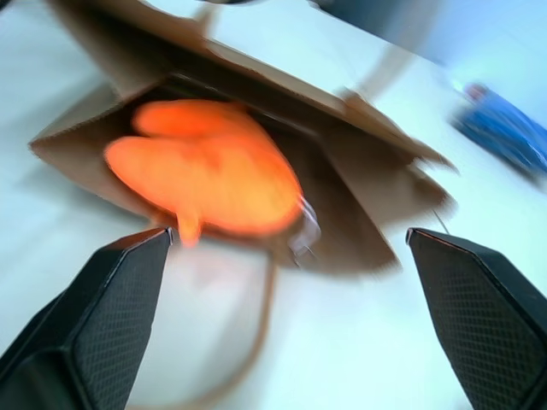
Prompt: What's the distance from my viewpoint to the surface at (487, 313)? Use cm. No need to be exact. Digits only.
Response: 7

Prompt: How far does the surface at (131, 315) sit from the surface at (285, 261)? Use cm. No need to be exact. Digits only.
Response: 13

Prompt: Along the optical axis, what's the offset from the surface at (131, 315) to the surface at (263, 309)? Use cm. No need to be exact. Digits only.
Response: 10

Prompt: How far does the camera sit from the surface at (205, 379)? Use cm. No need to be exact. Digits only.
Response: 14

Prompt: Camera distance of the surface at (161, 143)? Use cm. No need to be exact. Digits only.
Response: 17

Prompt: Next: the surface at (285, 261) or the surface at (206, 340), which is closer to the camera?
Response: surface at (206, 340)

